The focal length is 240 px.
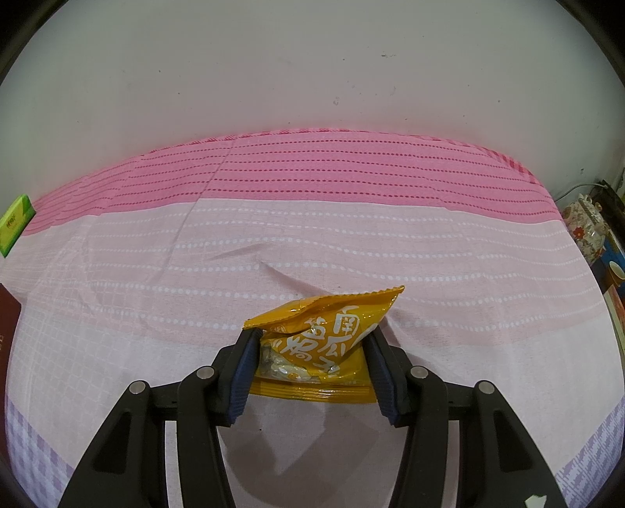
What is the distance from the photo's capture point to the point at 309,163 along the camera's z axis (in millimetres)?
238

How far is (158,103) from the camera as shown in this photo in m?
0.232

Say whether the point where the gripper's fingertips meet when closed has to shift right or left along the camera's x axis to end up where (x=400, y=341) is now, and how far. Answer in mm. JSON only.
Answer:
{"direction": "right", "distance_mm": 46}

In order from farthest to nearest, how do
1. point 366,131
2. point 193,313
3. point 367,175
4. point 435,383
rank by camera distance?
1. point 366,131
2. point 367,175
3. point 193,313
4. point 435,383

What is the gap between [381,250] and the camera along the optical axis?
166mm

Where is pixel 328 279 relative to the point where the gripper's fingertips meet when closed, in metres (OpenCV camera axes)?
(0.007, -0.026, 0.023)

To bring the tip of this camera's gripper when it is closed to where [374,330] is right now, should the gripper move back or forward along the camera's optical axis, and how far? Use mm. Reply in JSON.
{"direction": "back", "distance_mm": 28}

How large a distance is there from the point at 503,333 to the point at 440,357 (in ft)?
0.197

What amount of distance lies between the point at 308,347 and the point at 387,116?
0.302 m

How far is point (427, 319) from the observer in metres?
0.130

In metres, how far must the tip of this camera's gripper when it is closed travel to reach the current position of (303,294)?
0.026

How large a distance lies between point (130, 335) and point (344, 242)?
0.174m

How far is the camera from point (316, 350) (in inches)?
3.81

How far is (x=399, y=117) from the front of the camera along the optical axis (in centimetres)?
26.3

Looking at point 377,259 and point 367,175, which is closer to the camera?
point 377,259

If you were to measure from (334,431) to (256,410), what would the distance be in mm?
44

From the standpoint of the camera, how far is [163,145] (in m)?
0.293

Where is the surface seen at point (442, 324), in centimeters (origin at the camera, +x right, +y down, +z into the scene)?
(7.8, 3.7, 12.7)

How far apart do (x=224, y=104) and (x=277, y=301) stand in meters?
0.277

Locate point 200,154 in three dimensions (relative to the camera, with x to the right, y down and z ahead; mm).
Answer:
(-150, -143, 264)

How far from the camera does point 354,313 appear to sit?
0.325ft

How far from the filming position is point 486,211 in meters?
0.195

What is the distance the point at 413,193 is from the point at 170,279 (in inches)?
8.84

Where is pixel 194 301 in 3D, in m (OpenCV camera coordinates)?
(-0.084, 0.026, 0.149)

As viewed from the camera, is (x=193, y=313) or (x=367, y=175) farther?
(x=367, y=175)

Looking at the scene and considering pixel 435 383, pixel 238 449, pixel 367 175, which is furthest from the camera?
pixel 367 175
